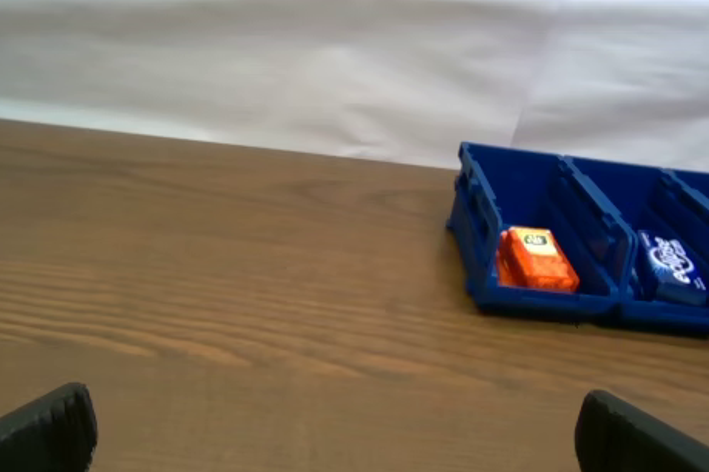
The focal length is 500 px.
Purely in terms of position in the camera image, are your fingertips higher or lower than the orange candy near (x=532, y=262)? lower
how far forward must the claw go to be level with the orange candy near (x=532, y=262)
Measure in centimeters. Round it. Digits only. 26
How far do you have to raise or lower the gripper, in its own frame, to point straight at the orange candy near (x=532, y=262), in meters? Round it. 0.11 down
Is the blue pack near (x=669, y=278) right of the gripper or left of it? right
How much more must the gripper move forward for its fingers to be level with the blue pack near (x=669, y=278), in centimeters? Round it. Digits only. 26
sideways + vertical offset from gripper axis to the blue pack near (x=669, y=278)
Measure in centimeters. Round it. 24 to the right; 12 down
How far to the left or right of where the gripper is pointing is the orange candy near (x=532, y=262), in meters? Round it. 0.14 to the right
